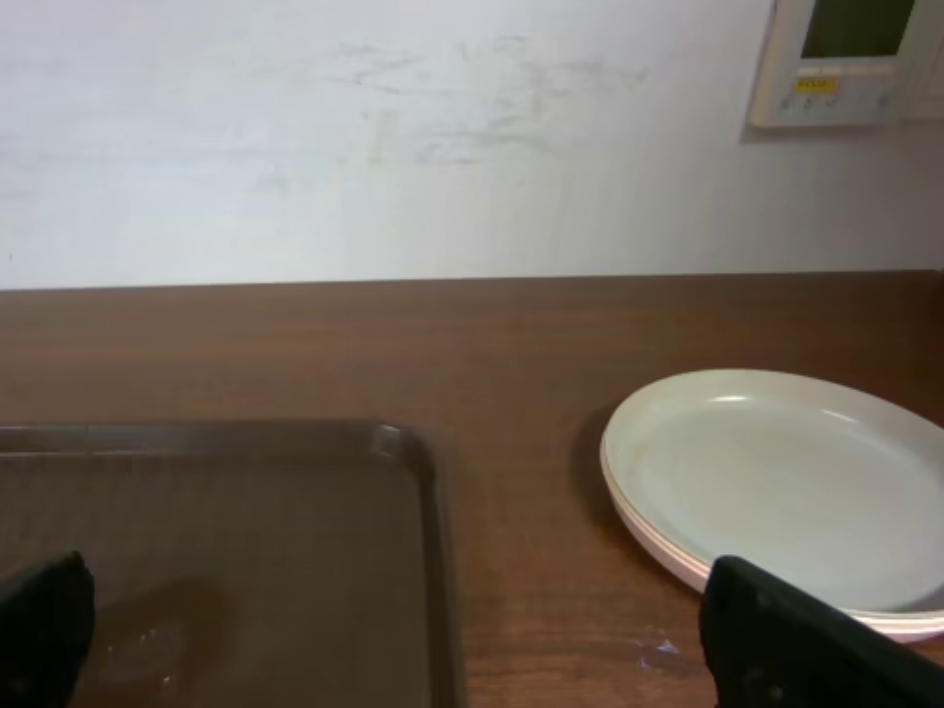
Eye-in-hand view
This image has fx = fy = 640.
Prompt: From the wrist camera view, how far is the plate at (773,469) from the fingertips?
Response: 340 millimeters

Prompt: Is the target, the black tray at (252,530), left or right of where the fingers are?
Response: left

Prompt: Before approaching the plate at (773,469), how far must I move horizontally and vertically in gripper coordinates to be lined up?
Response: right 213 millimeters, down 137 millimeters

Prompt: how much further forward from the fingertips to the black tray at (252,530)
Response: 192 millimeters

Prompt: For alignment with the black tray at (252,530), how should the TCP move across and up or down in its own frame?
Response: left 75 millimeters, down 152 millimeters

